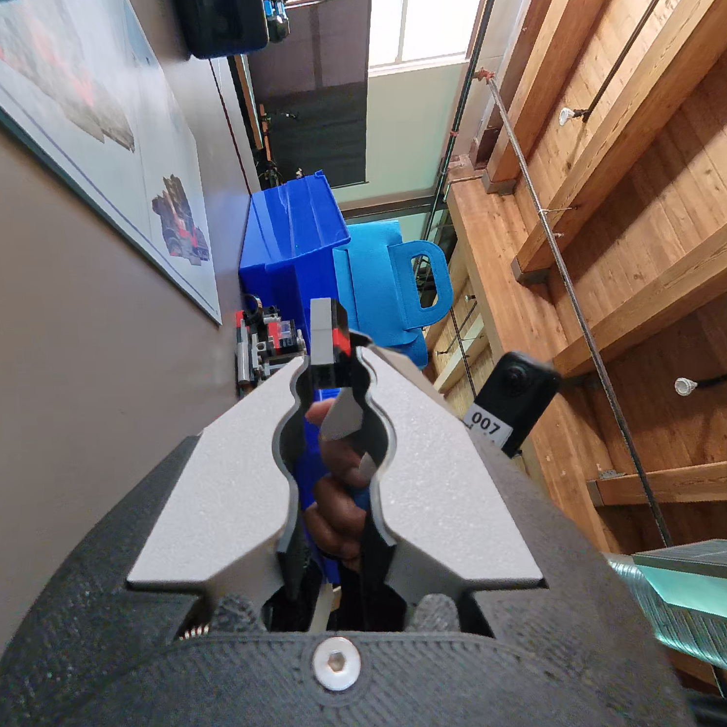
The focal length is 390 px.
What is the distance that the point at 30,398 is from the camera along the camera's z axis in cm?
7.5

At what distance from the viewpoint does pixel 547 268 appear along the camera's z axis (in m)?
4.457

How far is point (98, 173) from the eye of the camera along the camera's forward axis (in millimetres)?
120

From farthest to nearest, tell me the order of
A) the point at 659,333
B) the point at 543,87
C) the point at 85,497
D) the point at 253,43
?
the point at 543,87 > the point at 659,333 > the point at 253,43 > the point at 85,497

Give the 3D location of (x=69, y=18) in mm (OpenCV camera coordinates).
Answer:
(-90, -103, 123)

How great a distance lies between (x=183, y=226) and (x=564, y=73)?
186.49 inches

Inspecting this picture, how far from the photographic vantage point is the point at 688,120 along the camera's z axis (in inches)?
111.30

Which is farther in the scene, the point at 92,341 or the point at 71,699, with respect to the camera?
the point at 92,341

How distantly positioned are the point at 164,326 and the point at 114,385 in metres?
0.051

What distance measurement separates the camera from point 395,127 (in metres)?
4.564

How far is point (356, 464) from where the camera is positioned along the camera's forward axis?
0.811ft

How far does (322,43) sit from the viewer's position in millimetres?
3604

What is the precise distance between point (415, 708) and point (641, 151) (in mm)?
4009

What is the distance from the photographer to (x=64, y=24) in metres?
0.119

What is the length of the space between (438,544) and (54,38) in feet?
0.532

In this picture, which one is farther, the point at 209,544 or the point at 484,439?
the point at 484,439

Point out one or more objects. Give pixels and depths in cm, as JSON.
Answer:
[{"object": "blue bin", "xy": [297, 243], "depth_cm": 36.9}]

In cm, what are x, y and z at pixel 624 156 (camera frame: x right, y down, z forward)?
(186.3, -146.6, 316.7)
